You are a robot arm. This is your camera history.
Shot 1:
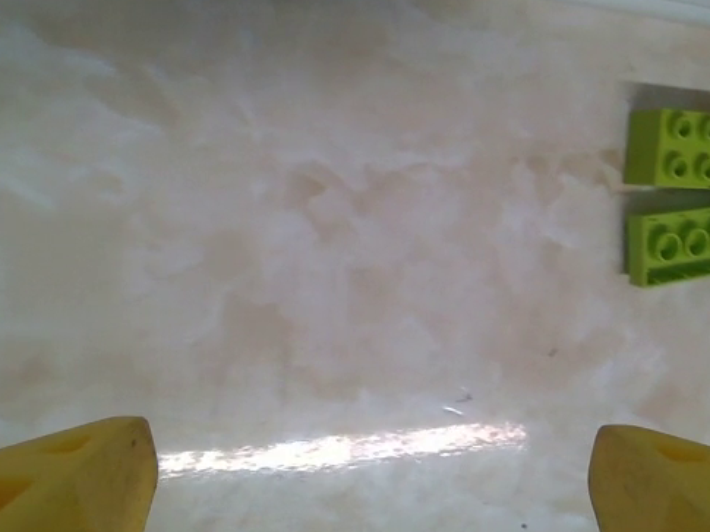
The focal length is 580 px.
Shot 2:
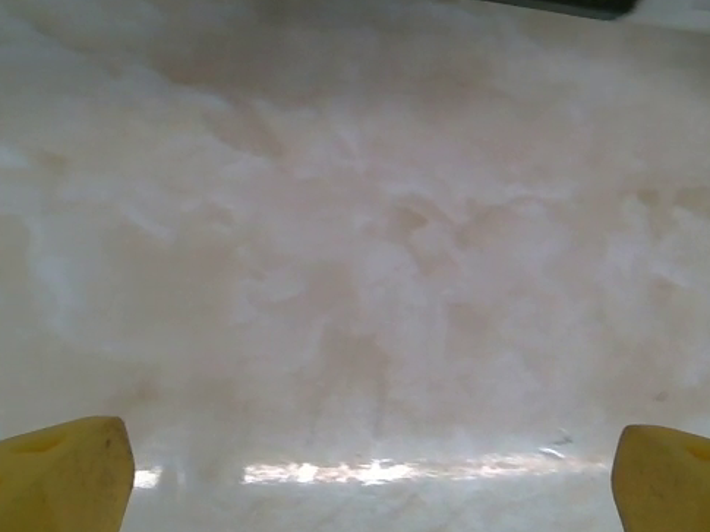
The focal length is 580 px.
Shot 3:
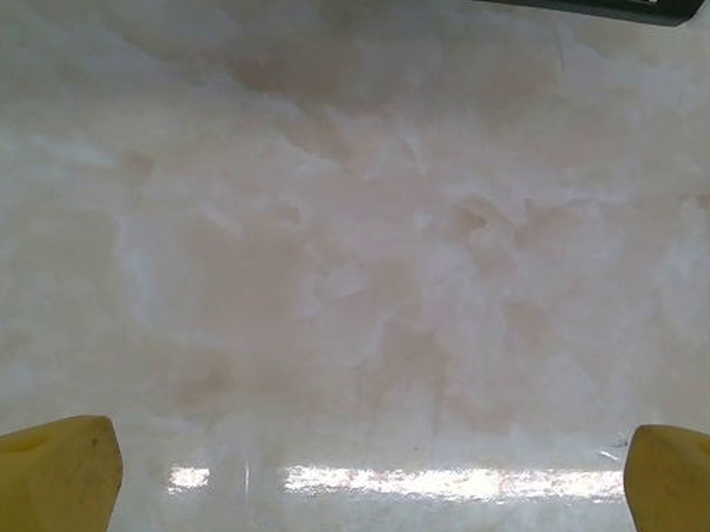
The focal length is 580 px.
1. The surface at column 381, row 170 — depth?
~210mm
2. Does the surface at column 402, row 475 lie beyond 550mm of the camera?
no
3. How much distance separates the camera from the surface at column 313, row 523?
~226mm
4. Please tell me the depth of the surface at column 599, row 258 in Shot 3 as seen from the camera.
~220mm
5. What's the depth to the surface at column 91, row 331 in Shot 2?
~198mm
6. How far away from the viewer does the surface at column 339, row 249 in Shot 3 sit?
~213mm
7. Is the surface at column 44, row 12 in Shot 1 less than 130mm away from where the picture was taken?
no
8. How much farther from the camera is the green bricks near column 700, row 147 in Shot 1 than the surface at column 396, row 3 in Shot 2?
36mm
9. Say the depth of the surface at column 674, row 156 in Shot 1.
~227mm
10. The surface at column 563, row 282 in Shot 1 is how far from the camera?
~248mm
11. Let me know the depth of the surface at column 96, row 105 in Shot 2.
~188mm
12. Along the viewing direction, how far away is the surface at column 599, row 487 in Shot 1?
~92mm
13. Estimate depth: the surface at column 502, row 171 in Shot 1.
~231mm
